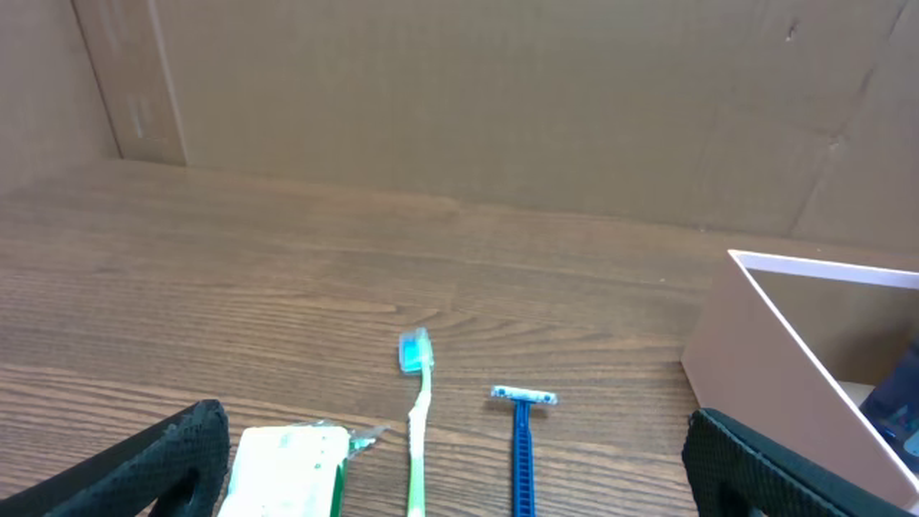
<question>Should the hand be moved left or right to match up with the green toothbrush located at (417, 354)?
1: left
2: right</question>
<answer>1</answer>
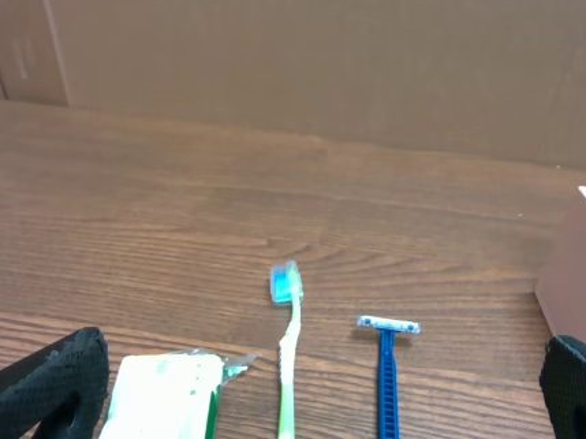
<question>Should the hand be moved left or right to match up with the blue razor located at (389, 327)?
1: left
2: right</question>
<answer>2</answer>
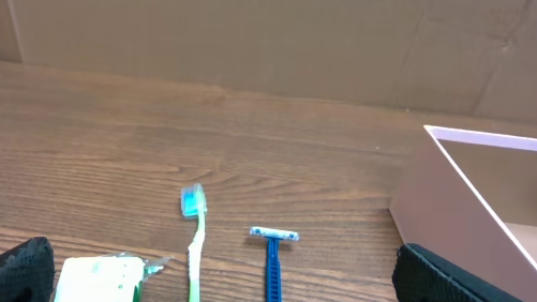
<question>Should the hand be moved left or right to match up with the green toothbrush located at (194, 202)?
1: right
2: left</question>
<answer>2</answer>
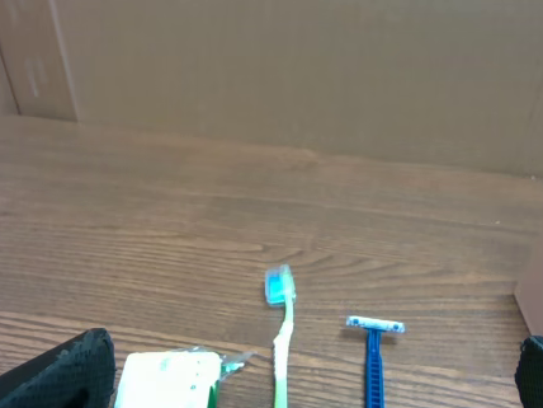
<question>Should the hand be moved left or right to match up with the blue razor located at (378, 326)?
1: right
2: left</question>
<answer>1</answer>
